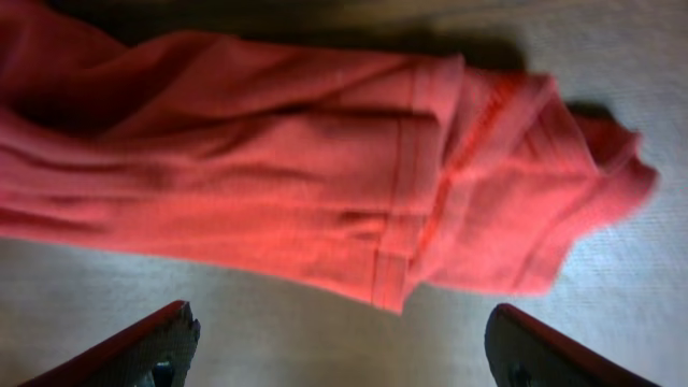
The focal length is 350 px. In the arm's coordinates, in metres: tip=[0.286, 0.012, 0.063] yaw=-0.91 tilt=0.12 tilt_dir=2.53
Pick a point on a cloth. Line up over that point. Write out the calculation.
Cloth: pixel (361, 173)
Where the gripper would land: (355, 224)
Gap right in the image ≈ 0.002 m
Gap up in the image ≈ 0.024 m
Image right, in the arm's axes = (cos(yaw), sin(yaw)) = (cos(-0.91), sin(-0.91)) = (0.614, -0.790)
Image up, in the arm's axes = (-sin(yaw), cos(yaw)) = (0.790, 0.614)
Move = gap right * image right + gap up * image up = 0.002 * (0.614, -0.790) + 0.024 * (0.790, 0.614) = (0.020, 0.013) m
Goal = tip + move = (0.286, 0.012) + (0.020, 0.013) = (0.306, 0.025) m
Distance to move = sqrt(0.020^2 + 0.013^2) = 0.024 m
Lined up before moving (within 0.02 m)? 0.024 >= 0.02, so no
